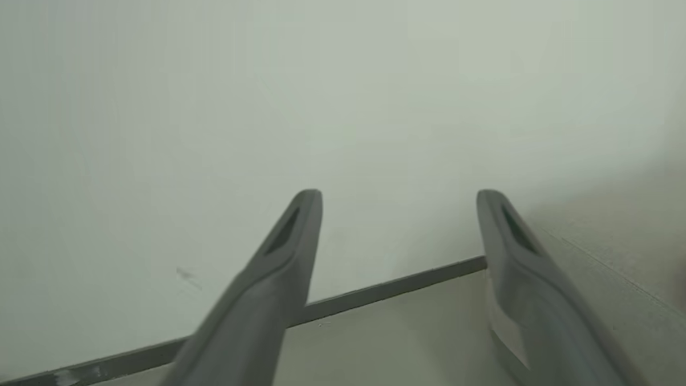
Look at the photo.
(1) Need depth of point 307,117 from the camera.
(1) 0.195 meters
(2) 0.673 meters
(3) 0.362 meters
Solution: 2
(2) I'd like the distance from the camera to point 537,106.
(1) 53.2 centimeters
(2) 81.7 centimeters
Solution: 2
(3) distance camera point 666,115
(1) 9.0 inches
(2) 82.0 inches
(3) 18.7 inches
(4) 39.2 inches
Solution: 4
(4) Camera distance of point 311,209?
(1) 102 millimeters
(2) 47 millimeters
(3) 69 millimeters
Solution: 1
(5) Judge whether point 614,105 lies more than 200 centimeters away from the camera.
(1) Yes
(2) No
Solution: 2
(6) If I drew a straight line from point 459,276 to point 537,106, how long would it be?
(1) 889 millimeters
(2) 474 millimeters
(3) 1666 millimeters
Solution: 2
